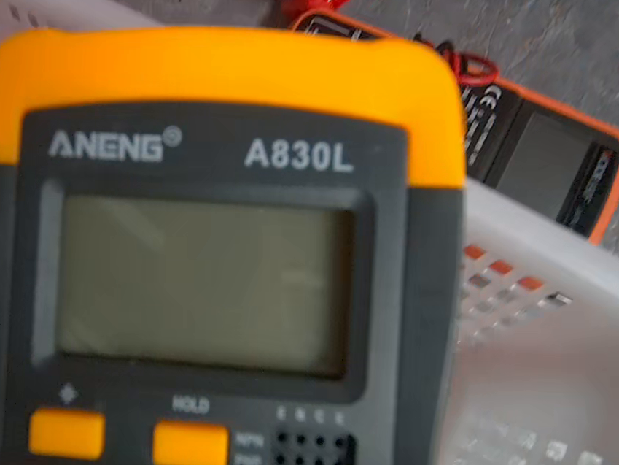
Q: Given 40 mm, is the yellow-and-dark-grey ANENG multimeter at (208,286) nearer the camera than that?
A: No
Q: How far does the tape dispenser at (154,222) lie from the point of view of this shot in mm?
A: No tape dispenser in this image
